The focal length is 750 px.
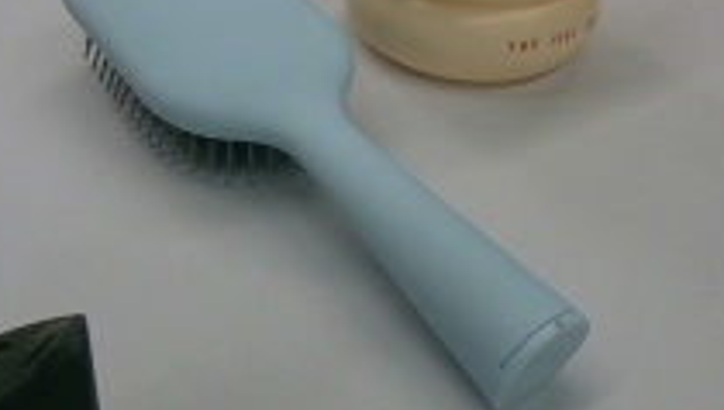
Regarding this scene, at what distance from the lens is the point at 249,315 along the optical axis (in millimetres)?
203

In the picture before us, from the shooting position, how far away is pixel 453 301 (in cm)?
18.0

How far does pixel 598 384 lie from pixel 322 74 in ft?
0.40

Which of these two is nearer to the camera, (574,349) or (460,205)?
(574,349)

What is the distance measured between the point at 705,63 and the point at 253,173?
0.20 metres

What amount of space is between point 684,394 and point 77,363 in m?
0.16

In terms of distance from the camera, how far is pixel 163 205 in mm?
237

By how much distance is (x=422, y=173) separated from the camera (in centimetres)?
25.4

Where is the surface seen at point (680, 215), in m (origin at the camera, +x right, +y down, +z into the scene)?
(0.106, 0.003, 0.244)

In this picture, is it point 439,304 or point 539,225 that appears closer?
point 439,304

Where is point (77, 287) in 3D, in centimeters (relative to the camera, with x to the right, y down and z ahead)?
(-7.8, 2.3, 20.8)

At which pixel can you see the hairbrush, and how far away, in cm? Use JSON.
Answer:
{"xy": [312, 132], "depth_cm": 21.8}

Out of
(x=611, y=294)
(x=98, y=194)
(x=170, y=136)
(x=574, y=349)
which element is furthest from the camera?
(x=170, y=136)

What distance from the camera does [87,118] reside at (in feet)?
0.89

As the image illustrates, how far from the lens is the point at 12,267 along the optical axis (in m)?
0.21

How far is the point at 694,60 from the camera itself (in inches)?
12.79

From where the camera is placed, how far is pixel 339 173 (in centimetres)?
20.8

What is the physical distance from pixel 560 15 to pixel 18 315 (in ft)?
0.68
